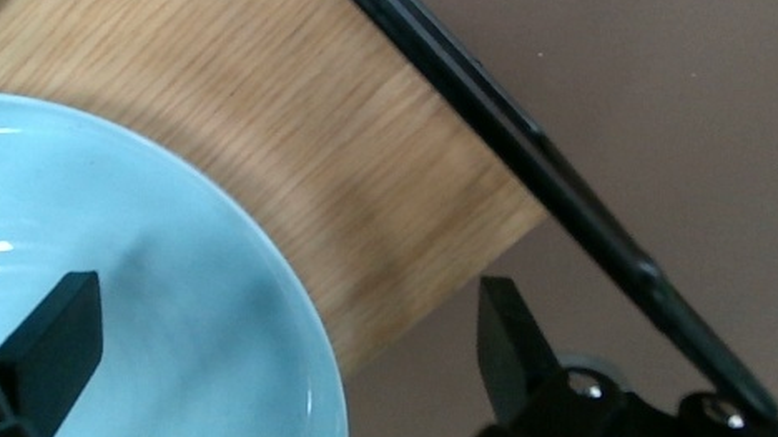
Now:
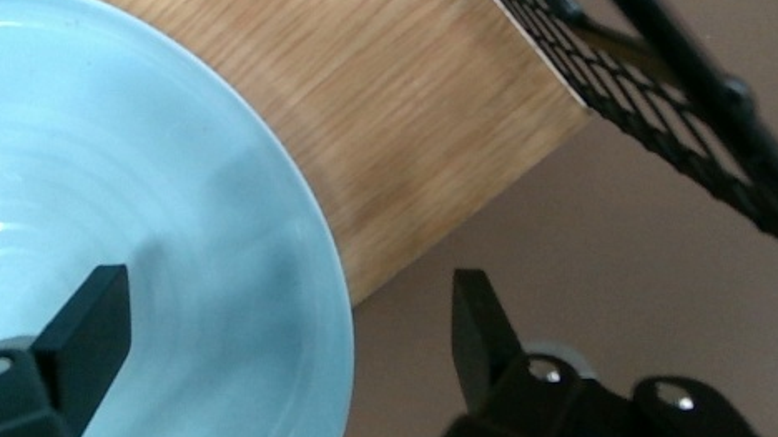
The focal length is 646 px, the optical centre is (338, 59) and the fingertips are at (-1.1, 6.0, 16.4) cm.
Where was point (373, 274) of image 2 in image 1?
[365, 349]
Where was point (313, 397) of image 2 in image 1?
out of view
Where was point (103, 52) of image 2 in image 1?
[99, 152]
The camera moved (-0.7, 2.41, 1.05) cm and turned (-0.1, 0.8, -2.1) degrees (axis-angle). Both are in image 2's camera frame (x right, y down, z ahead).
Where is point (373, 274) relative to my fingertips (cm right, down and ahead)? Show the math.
Same point in image 1: (365, 349)
Lens distortion: small
With the camera's turn undone = (365, 349) rotated by (0.1, -0.8, 2.1) degrees = (345, 348)
Parallax in y = 348 - 274 = 74 px
Pixels from centre = 348 - 59 = 289 px
Depth = (focal length × move down - pixels from centre × move ahead) / parallax = (646 × 2.41 - 289 × 1.05) / 74 = (1556.86 - 303.45) / 74 = 1253.41 / 74 = 16.9 cm
Right of the camera = (x - centre x) × depth / focal length = (373 - 338) × 16.9 / 646 = 0.9 cm
Down from the camera = (y - centre y) × depth / focal length = (274 - 59) × 16.9 / 646 = 5.6 cm
Offset = (right, down, depth) - fingertips = (0.9, 5.6, 16.9) - (-1.1, 6.0, 16.4) = (2.0, -0.4, 0.5) cm
Between the fingers? maybe
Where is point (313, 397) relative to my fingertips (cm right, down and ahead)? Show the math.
Same point in image 1: out of view, so can't triangulate
Depth by eye ≈ 16.5 cm
Right of the camera = (x - centre x) × depth / focal length = (313 - 338) × 16.5 / 646 = -0.6 cm
Down from the camera = (y - centre y) × depth / focal length = (397 - 59) × 16.5 / 646 = 8.6 cm
Offset = (right, down, depth) - fingertips = (-0.6, 8.6, 16.5) - (-1.1, 6.0, 16.4) = (0.5, 2.6, 0.1) cm
Between the fingers? no
